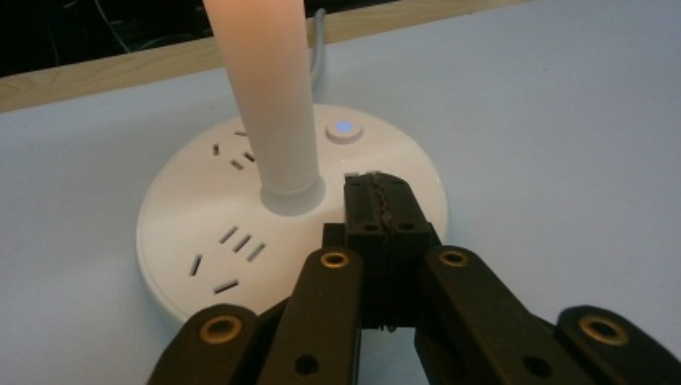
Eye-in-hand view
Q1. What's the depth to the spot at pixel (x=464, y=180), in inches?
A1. ~6.7in

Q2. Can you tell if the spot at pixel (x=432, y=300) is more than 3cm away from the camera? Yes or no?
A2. yes

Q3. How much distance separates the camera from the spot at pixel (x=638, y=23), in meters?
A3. ~0.279m

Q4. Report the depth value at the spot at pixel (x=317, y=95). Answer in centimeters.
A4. ~21.9cm

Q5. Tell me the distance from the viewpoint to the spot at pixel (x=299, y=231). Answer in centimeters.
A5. ~11.7cm

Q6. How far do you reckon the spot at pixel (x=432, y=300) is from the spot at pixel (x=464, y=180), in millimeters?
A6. ~113mm

